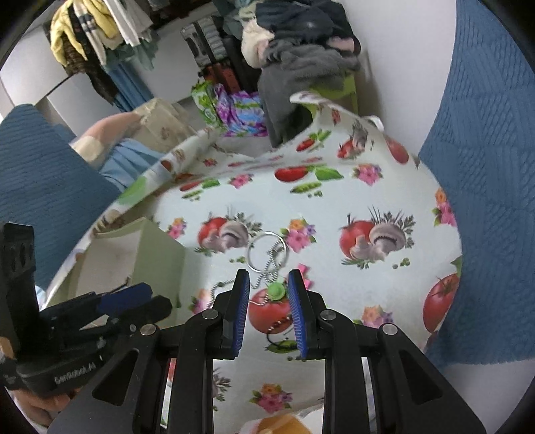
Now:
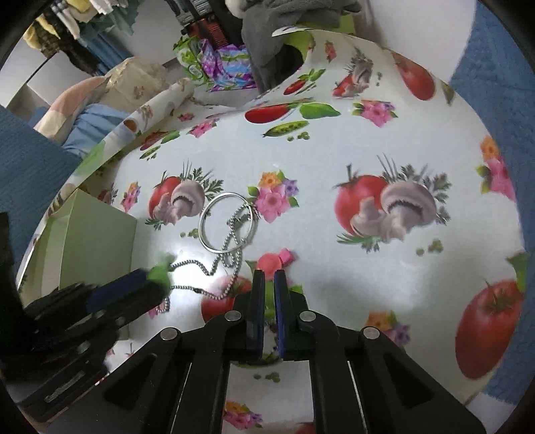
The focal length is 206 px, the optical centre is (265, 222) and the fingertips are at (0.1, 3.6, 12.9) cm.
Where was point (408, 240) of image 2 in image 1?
[387, 260]
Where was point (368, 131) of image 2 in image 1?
[362, 189]
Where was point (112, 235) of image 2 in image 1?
[168, 258]
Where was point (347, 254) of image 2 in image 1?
[348, 271]
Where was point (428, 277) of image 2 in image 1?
[401, 281]
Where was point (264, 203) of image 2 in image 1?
[293, 240]
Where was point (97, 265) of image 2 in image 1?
[156, 280]
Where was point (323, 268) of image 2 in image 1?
[333, 281]
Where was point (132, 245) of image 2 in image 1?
[182, 267]
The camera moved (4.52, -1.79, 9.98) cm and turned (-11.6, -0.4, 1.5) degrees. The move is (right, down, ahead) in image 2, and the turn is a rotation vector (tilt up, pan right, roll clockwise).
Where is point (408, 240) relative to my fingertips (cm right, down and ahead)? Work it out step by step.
Match in image 1: (387, 260)
Lens distortion: too large to triangulate
Estimated depth ≈ 14.7 cm
Right of the camera ≈ 12.5 cm
Down from the camera ≈ 1.5 cm
From the fingertips = (right, down, depth) - fingertips = (12.5, 1.5, 14.7) - (0.1, 3.6, 12.9) = (12.4, -2.1, 1.8) cm
Would the fingertips close on that exact spot? no
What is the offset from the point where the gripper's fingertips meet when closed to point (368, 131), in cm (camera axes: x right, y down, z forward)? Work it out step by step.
Match in image 1: (362, 189)
Lens distortion: too large to triangulate
Estimated depth ≈ 19.4 cm
Right of the camera ≈ 11.6 cm
Down from the camera ≈ -10.3 cm
From the fingertips = (right, down, depth) - fingertips = (11.6, -10.3, 19.4) - (0.1, 3.6, 12.9) = (11.5, -13.9, 6.5) cm
Would the fingertips close on that exact spot? no
